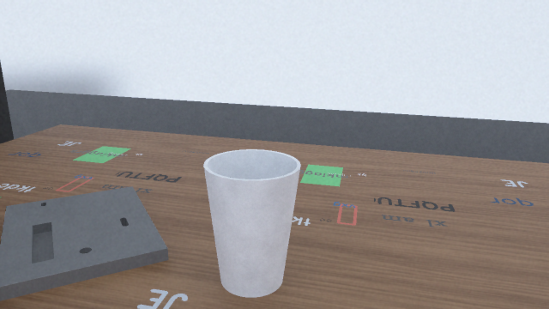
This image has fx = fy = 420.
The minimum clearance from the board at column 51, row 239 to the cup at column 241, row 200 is 2.3 inches.
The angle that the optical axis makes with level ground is 18°.
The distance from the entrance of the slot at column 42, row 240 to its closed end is 0.4 inches.
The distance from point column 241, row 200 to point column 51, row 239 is 9.8 inches.
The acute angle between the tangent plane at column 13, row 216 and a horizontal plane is 0°.
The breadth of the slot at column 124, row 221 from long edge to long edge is 0.3 inches.
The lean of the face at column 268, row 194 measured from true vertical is 6°.
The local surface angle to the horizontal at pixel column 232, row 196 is 84°.
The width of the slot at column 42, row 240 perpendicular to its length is 0.7 inches.
